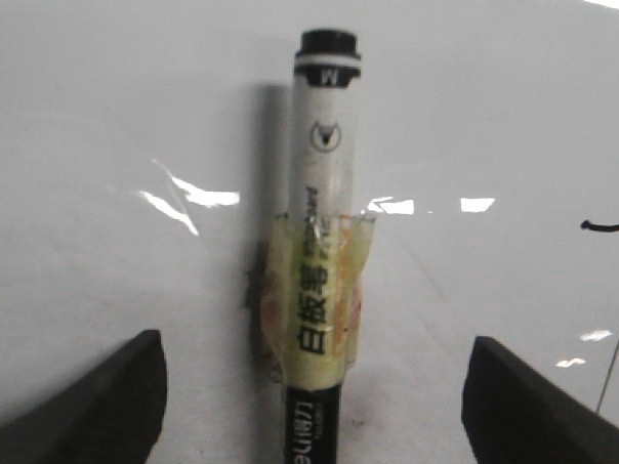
[INFO] fingertip move to the marker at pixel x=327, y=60: Right: 0.2 cm; up: 6.7 cm; forward: 1.6 cm
